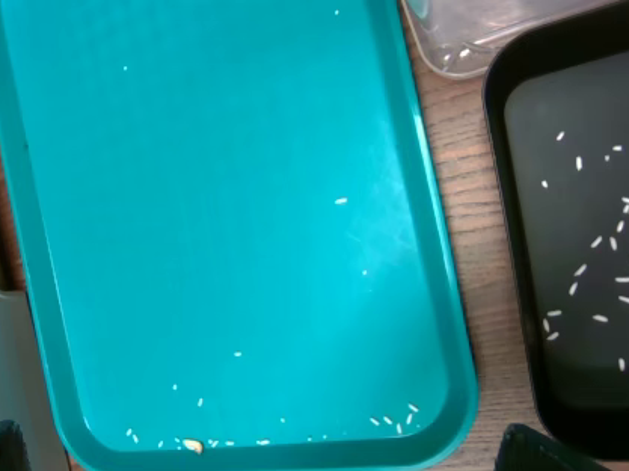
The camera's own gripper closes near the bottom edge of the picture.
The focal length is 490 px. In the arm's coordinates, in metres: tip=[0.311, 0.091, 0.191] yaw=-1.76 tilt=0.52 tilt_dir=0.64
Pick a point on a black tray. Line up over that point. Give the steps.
Black tray: at (576, 77)
Going straight down, the gripper lands at: (398, 306)
Gap right in the image ~ 0.080 m
Gap up in the image ~ 0.116 m
Image right, in the arm's axes = (cos(yaw), sin(yaw)) = (cos(-1.76), sin(-1.76)) = (-0.188, -0.982)
Image up, in the arm's axes = (-sin(yaw), cos(yaw)) = (0.982, -0.188)
Move = gap right * image right + gap up * image up = 0.080 * (-0.188, -0.982) + 0.116 * (0.982, -0.188) = (0.099, -0.100) m
Target = tip + move = (0.311, 0.091) + (0.099, -0.100) = (0.410, -0.009) m
Distance to move = sqrt(0.099**2 + (-0.100)**2) = 0.141 m
Lined up before the move (within 0.02 m)? 0.141 >= 0.02, so no
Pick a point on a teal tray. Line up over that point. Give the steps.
Teal tray: at (245, 301)
Going straight down, the gripper lands at: (398, 306)
Gap right in the image ~ -0.095 m
Gap up in the image ~ -0.004 m
Image right, in the arm's axes = (cos(yaw), sin(yaw)) = (cos(-1.76), sin(-1.76)) = (-0.188, -0.982)
Image up, in the arm's axes = (-sin(yaw), cos(yaw)) = (0.982, -0.188)
Move = gap right * image right + gap up * image up = -0.095 * (-0.188, -0.982) + (-0.004) * (0.982, -0.188) = (0.014, 0.094) m
Target = tip + move = (0.311, 0.091) + (0.014, 0.094) = (0.325, 0.185) m
Distance to move = sqrt(0.014**2 + 0.094**2) = 0.095 m
Lined up before the move (within 0.02 m)? 0.095 >= 0.02, so no
